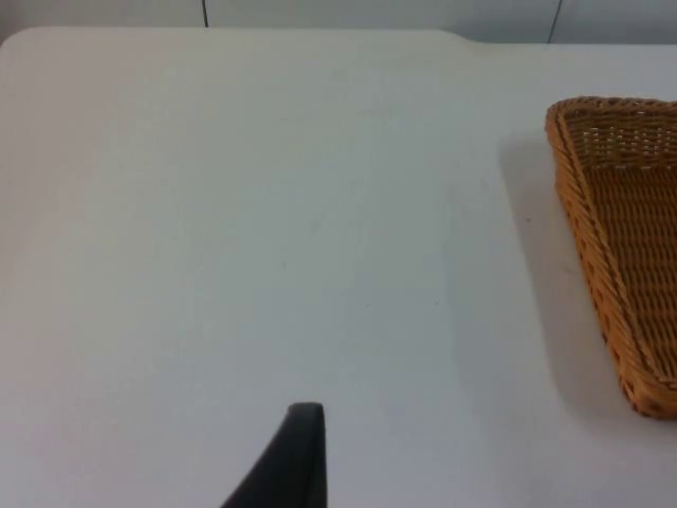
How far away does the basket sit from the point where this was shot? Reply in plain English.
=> Seen from the camera, the basket lies at a depth of 0.483 m.
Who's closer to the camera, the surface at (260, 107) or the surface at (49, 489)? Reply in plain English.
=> When the surface at (260, 107) and the surface at (49, 489) are compared by distance to the camera, the closer is the surface at (49, 489).
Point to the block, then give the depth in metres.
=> No block in view, so I can't say.
